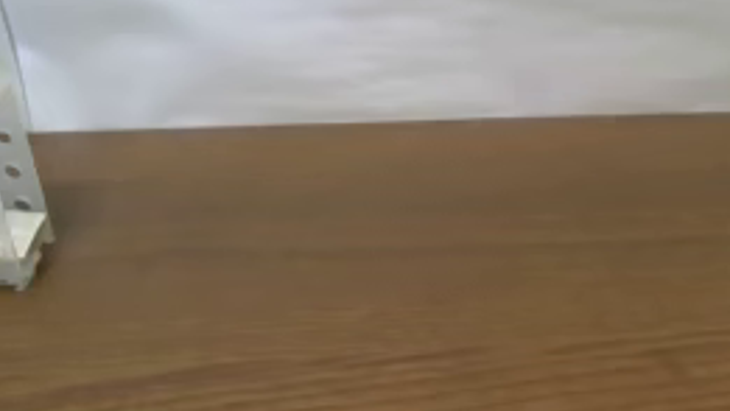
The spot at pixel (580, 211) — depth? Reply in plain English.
The camera sees the spot at pixel (580, 211) at a depth of 51.6 centimeters.
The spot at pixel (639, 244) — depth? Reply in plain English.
The camera sees the spot at pixel (639, 244) at a depth of 48.2 centimeters.
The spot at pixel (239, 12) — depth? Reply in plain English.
The camera sees the spot at pixel (239, 12) at a depth of 60.7 centimeters.
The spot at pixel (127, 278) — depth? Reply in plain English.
The camera sees the spot at pixel (127, 278) at a depth of 47.9 centimeters.
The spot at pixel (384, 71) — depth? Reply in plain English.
The camera sees the spot at pixel (384, 71) at a depth of 62.4 centimeters.
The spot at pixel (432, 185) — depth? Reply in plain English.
The camera sees the spot at pixel (432, 185) at a depth of 55.3 centimeters.
